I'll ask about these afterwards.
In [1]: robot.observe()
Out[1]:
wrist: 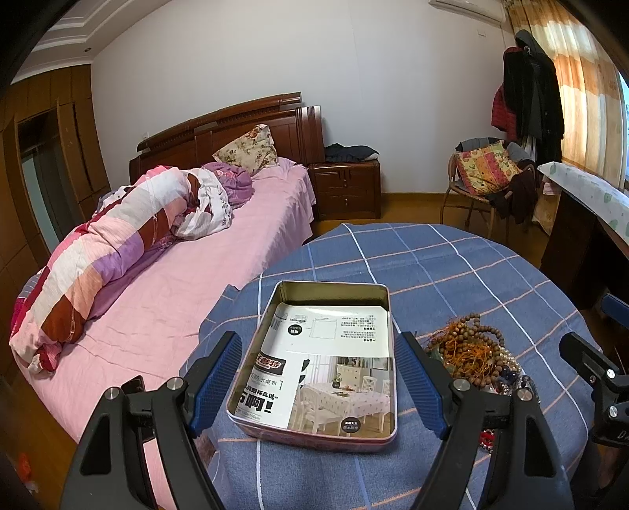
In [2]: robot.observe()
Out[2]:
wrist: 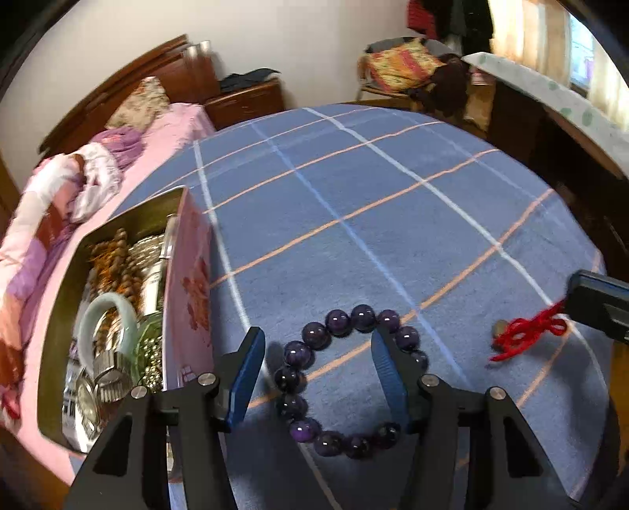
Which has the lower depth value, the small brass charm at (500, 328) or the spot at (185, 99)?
small brass charm at (500, 328)
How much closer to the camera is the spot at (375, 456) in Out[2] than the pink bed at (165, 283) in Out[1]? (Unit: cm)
60.1
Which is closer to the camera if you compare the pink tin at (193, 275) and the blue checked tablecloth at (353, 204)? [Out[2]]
pink tin
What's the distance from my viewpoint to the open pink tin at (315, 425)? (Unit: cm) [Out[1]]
20.3
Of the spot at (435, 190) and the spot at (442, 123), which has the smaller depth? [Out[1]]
spot at (442, 123)
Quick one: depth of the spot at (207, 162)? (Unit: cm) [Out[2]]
26.5
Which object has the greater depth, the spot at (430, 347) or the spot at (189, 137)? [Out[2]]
spot at (189, 137)
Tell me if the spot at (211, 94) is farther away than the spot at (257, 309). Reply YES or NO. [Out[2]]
YES
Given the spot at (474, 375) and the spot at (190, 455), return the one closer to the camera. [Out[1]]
spot at (190, 455)
